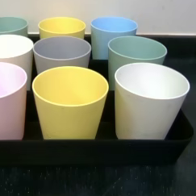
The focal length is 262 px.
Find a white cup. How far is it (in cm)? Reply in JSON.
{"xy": [150, 98], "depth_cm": 24.3}
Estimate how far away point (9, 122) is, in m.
0.27
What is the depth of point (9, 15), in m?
0.46
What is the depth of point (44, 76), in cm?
27.9
